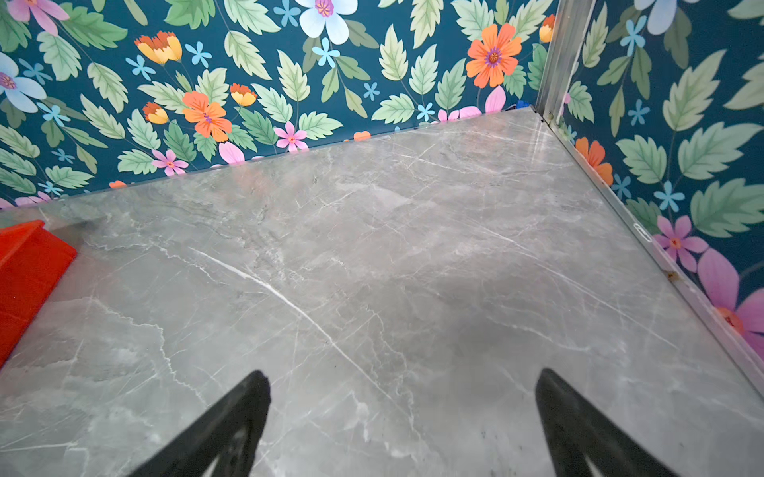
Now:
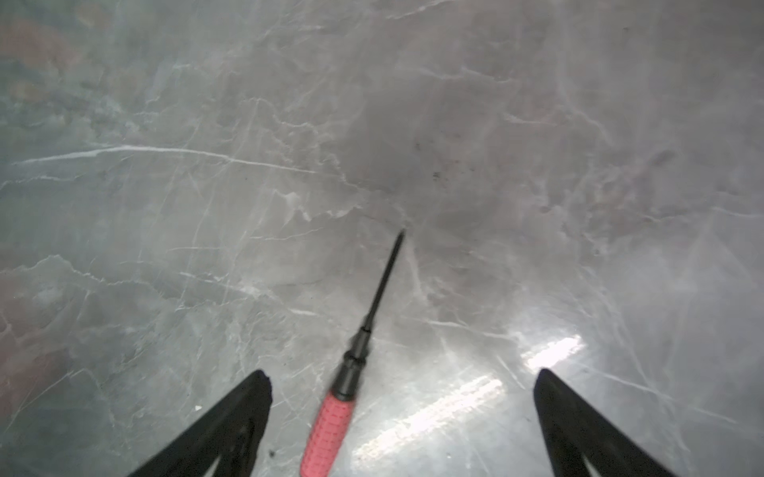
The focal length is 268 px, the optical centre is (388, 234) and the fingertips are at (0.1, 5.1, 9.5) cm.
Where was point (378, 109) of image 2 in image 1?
[460, 379]
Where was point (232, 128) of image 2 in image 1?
[346, 322]
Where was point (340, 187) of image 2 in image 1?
[405, 427]
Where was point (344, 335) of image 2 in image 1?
out of view
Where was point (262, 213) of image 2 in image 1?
[332, 405]
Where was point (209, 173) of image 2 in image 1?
[311, 343]
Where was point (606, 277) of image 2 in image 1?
out of view
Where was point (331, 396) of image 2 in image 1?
out of view
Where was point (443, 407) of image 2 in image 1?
out of view
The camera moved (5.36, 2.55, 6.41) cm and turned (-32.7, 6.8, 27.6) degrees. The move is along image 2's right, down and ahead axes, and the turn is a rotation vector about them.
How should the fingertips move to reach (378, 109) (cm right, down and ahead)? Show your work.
Same point in image 1: (460, 379)
Lens distortion: small, but non-square pixels can throw off triangulation
Estimated depth ~ 18.3 cm
Right of the camera ~ -0.7 cm
Down from the camera ~ -8.0 cm
From the fingertips = (right, down, depth) - fingertips = (-0.7, -8.0, 18.3) - (0.1, 5.1, 9.5) = (-0.8, -13.1, 8.8) cm
Between the fingers? no
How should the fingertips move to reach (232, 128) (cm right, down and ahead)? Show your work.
Same point in image 1: (346, 322)
Lens distortion: small
Corrected for the turn = (346, 322) rotated by (32.7, -6.8, -27.6) degrees = (324, 188)
Parallax in x = 324 - 232 = 92 px
Pixels from centre = 324 - 388 = -64 px
Depth = (focal length * move right - pixels from centre * move ahead) / parallax = (268 * 5.36 - (-64) * 6.41) / 92 = (1436.48 - (-410.24)) / 92 = 1846.72 / 92 = 20.1 cm
Right of the camera ~ -11.8 cm
Down from the camera ~ -7.4 cm
From the fingertips = (right, down, depth) - fingertips = (-11.8, -7.4, 20.1) - (0.1, 5.1, 9.5) = (-11.9, -12.5, 10.6) cm
Between the fingers? no
